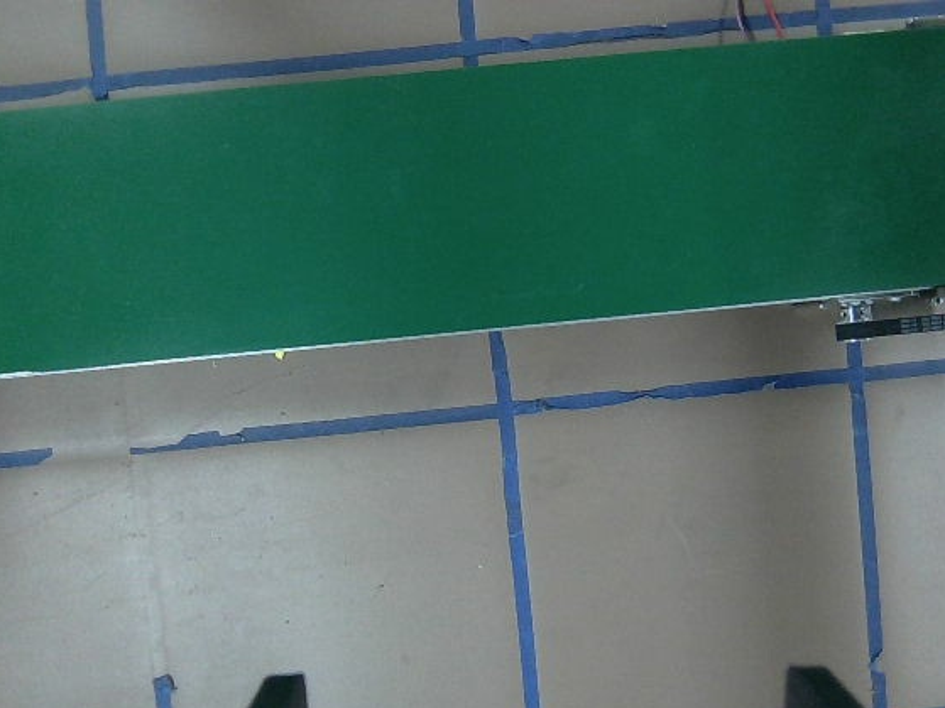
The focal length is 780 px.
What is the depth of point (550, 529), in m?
0.531
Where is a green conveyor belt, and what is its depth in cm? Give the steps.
Location: (450, 201)
Edge pixels: (465, 71), (490, 327)
Apparent size = sqrt((490 - 465)^2 + (327 - 71)^2) = 257 px
Actual size: about 14.7 cm
Distance = focal length * actual size / apparent size = 780 * 14.7 / 257 = 44.6 cm
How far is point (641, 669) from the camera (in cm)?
53.7
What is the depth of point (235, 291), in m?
0.444
